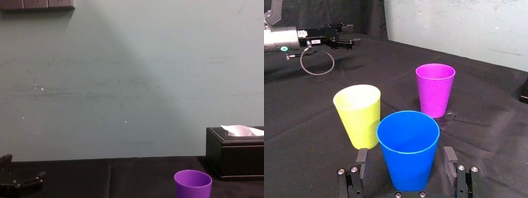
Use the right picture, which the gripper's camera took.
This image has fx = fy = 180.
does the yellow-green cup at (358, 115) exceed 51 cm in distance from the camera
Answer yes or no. No.
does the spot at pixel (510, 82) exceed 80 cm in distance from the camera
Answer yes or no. No.
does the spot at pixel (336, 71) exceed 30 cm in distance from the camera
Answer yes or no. Yes.
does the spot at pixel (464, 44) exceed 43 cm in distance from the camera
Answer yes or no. Yes.
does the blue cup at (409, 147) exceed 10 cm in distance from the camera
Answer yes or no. Yes.
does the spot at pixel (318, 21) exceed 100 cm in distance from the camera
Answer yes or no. No.
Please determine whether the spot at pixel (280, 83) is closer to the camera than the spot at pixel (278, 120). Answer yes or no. No.
